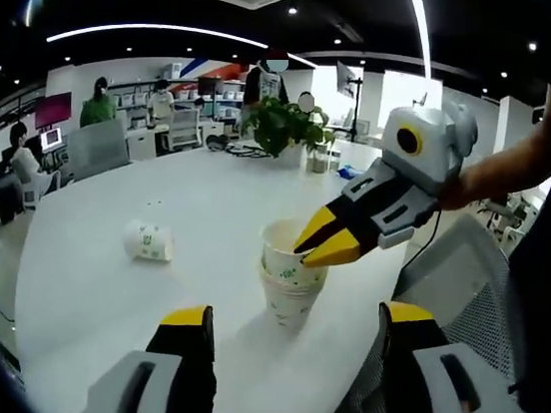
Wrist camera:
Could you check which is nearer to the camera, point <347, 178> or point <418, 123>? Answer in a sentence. Of the two, point <347, 178> and point <418, 123>, the one nearest the camera is point <418, 123>.
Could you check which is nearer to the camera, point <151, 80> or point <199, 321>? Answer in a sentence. Of the two, point <151, 80> and point <199, 321>, the one nearest the camera is point <199, 321>.
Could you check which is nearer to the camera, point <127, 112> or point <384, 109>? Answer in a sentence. Of the two, point <127, 112> and point <384, 109>, the one nearest the camera is point <127, 112>.
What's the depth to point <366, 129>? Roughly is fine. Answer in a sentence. Point <366, 129> sits 14 feet from the camera.
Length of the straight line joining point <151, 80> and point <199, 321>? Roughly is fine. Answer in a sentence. Measured point to point, point <151, 80> and point <199, 321> are 19 feet apart.
